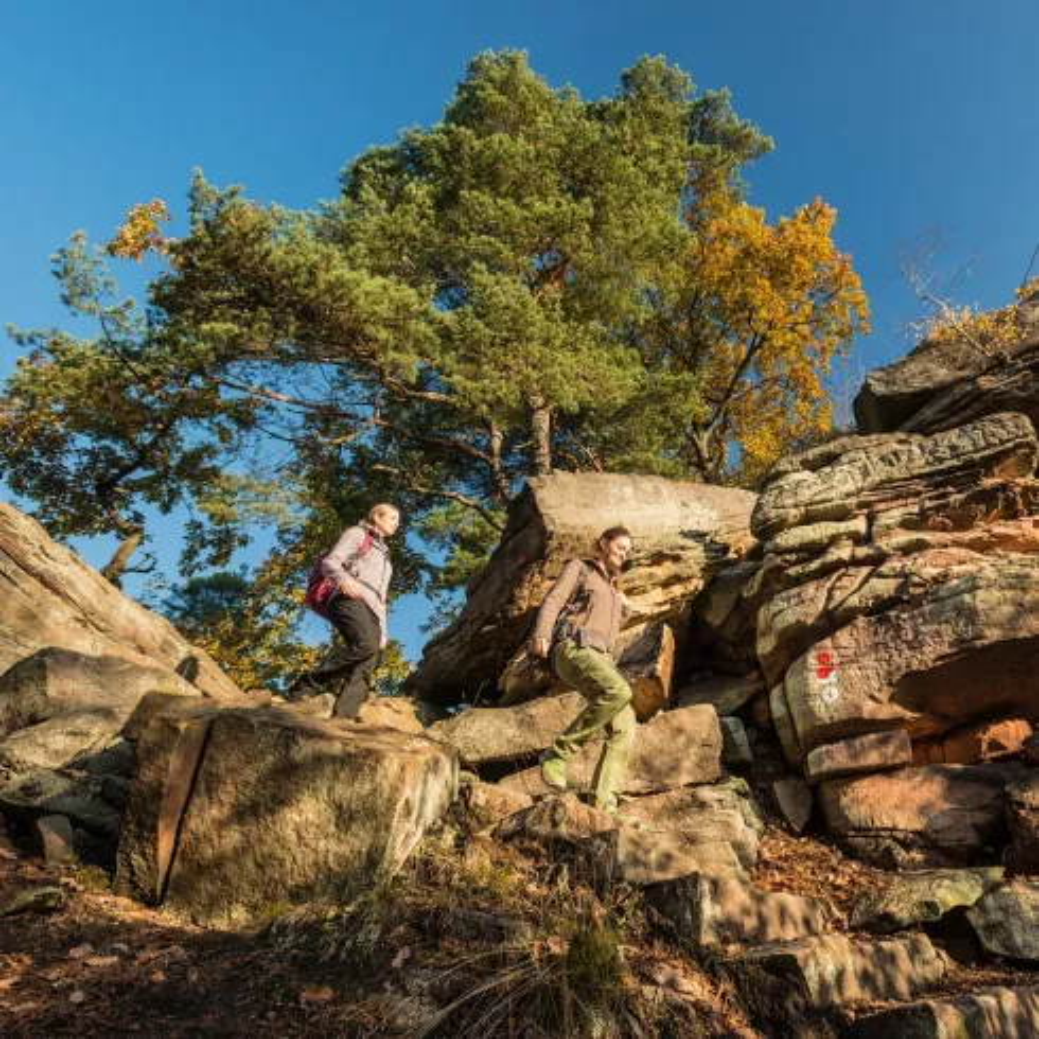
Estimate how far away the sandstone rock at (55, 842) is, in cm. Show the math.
Edge pixels: (54, 814), (54, 864)
Actual size ≈ 33.2 cm
Size in the image = 864 - 814 = 50 px
Focal length ≈ 800 px
Depth = focal length × actual size / size in the image = 800 × 33.2 / 50 = 531.2 cm
